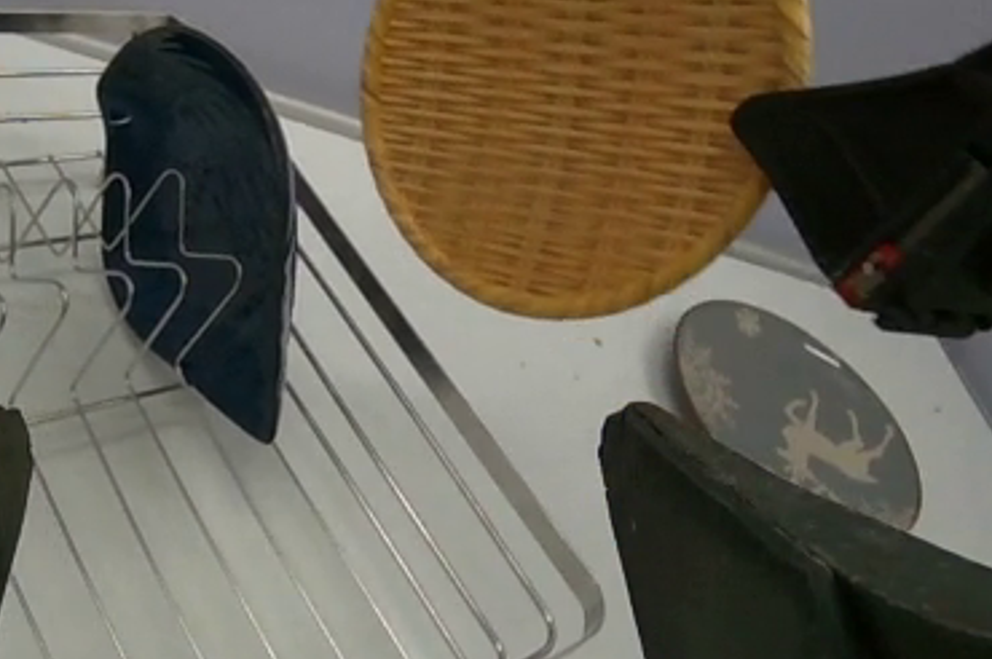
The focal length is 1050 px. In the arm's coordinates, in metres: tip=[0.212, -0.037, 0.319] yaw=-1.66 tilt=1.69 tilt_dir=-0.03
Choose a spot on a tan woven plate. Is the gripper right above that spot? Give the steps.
Tan woven plate: pixel (577, 20)
Going straight down, the gripper lands: below the picture
Gap right in the picture ~ 0.100 m
Gap up in the picture ~ 0.234 m
Picture right, in the arm's axes = (cos(yaw), sin(yaw)) = (cos(-1.66), sin(-1.66)) = (-0.089, -0.996)
Picture up, in the arm's axes = (-sin(yaw), cos(yaw)) = (0.996, -0.089)
Move = gap right * picture right + gap up * picture up = 0.100 * (-0.089, -0.996) + 0.234 * (0.996, -0.089) = (0.224, -0.120) m
Goal = tip + move = (0.212, -0.037) + (0.224, -0.120) = (0.436, -0.157) m
Distance to move = sqrt(0.224**2 + (-0.120)**2) = 0.254 m
Lined up (within 0.02 m)? 0.254 >= 0.02, so no
